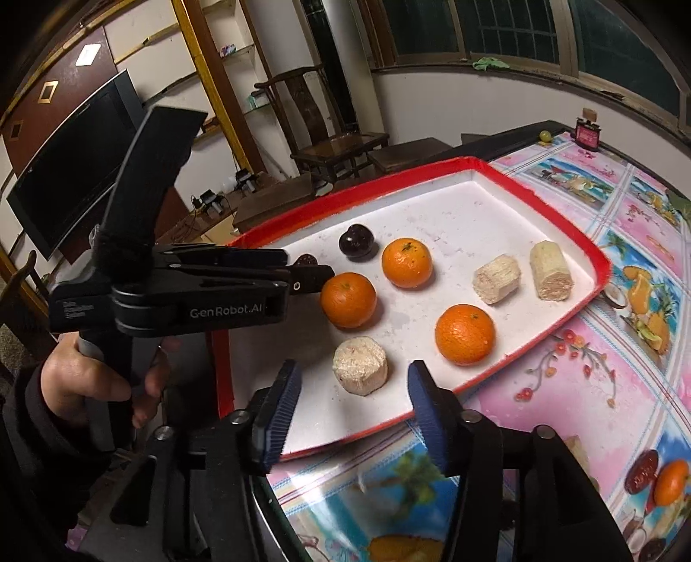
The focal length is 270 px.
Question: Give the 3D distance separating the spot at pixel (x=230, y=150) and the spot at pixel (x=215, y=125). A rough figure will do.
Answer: Approx. 9 inches

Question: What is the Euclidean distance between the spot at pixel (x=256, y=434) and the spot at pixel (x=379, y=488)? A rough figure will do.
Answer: Approx. 4 inches

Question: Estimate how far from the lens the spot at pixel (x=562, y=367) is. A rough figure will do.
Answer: Approx. 5 inches

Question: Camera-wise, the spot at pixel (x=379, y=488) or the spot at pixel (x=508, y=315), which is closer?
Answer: The spot at pixel (x=379, y=488)

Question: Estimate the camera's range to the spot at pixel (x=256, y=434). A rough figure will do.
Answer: Approx. 3 inches

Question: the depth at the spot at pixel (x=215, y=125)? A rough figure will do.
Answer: Approx. 54 inches

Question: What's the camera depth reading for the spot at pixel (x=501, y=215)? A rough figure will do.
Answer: Approx. 9 inches

